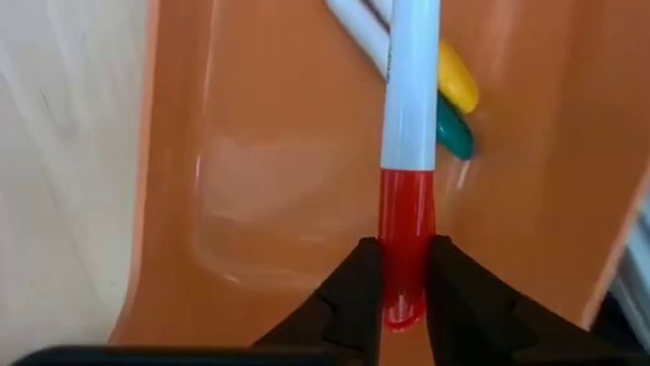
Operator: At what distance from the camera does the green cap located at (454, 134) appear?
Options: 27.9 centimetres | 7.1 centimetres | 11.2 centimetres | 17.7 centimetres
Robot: 17.7 centimetres
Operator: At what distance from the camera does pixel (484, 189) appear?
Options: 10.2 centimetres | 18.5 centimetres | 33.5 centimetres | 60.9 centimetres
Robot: 18.5 centimetres
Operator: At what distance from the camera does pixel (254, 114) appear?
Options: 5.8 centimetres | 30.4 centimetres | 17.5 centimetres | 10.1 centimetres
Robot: 17.5 centimetres
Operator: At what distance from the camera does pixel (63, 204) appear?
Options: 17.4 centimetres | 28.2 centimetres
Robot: 17.4 centimetres
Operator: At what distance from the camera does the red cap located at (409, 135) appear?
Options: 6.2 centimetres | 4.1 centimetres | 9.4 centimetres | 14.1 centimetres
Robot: 9.4 centimetres
